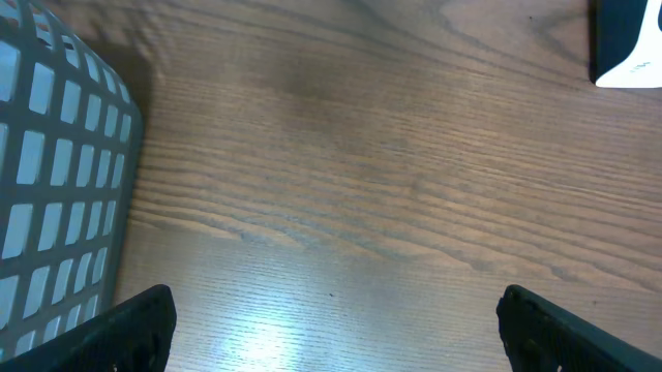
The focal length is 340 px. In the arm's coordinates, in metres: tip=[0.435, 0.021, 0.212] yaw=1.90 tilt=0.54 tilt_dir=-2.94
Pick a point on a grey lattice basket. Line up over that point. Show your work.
Grey lattice basket: at (69, 115)
Spot straight below the gripper: (313, 241)
Gap right in the image ≈ -0.141 m
Gap up in the image ≈ 0.080 m
Image right, in the arm's axes = (cos(yaw), sin(yaw)) = (cos(1.90), sin(1.90)) = (-0.323, 0.946)
Image up, in the arm's axes = (-sin(yaw), cos(yaw)) = (-0.946, -0.323)
Move = gap right × image right + gap up × image up = -0.141 × (-0.323, 0.946) + 0.080 × (-0.946, -0.323) = (-0.030, -0.159) m
Goal = tip + move = (0.435, 0.021) + (-0.030, -0.159) = (0.405, -0.138) m
Length of the move = √((-0.030)² + (-0.159)²) = 0.162 m
Lined up before moving (within 0.02 m)? 0.162 ≥ 0.02, so no
